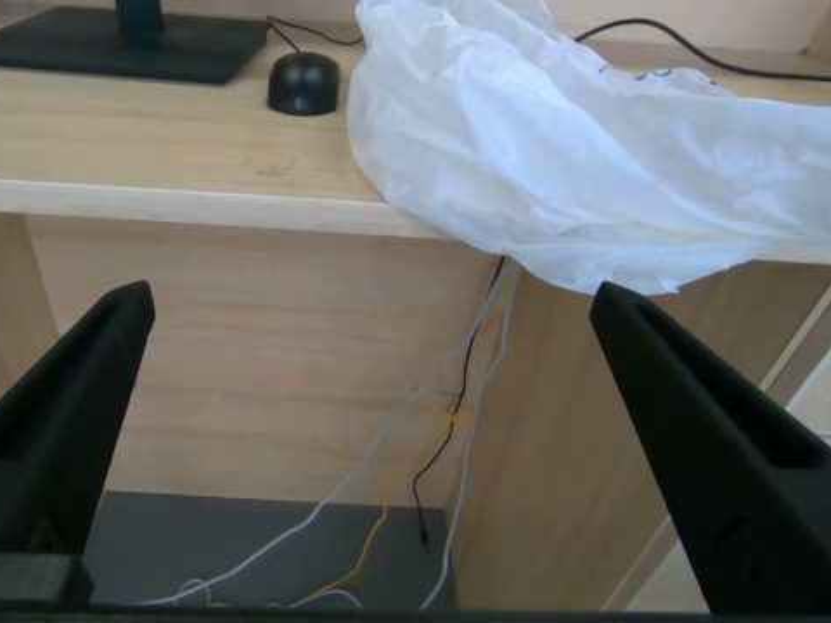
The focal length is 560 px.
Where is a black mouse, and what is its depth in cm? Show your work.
Position in the image: (303, 92)
Edges: (271, 80), (338, 87)
Size in the image = sqrt((338 - 271)^2 + (87 - 80)^2) = 67 px
Actual size: about 4.9 cm
Distance from the camera = focal length * actual size / size in the image = 560 * 4.9 / 67 = 41.0 cm
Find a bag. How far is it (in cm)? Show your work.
Position in the image: (622, 179)
Edges: (574, 290), (640, 77)
Size in the image = sqrt((640 - 574)^2 + (290 - 77)^2) = 223 px
Actual size: about 9.1 cm
Distance from the camera = focal length * actual size / size in the image = 560 * 9.1 / 223 = 22.9 cm
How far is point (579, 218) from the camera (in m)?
0.232
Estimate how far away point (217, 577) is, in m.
1.041
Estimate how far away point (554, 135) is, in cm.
22.7
